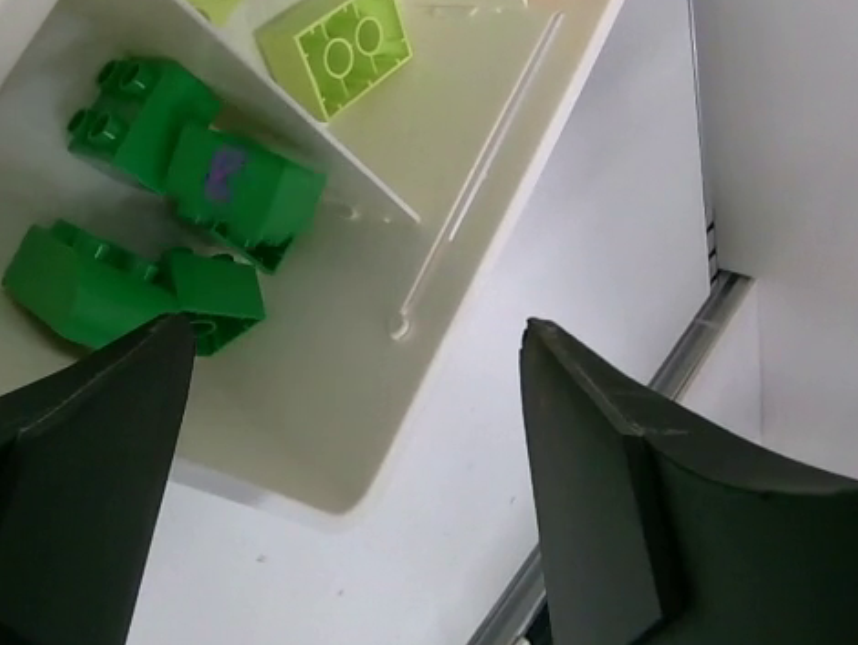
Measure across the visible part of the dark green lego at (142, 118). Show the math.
Actual span ≈ 3.1 cm
Edges: (114, 166), (176, 63)
Apparent span = √((176 − 114)² + (166 − 63)²) = 120 px
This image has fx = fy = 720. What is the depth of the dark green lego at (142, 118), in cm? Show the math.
Distance from the camera = focal length × actual span / apparent span = 720 × 3.1 / 120 = 18.6 cm
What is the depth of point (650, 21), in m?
0.44
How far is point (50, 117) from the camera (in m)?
0.20
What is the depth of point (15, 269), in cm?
19.3
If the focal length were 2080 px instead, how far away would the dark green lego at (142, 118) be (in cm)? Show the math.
Distance from the camera = focal length × actual span / apparent span = 2080 × 3.1 / 120 = 53.7 cm
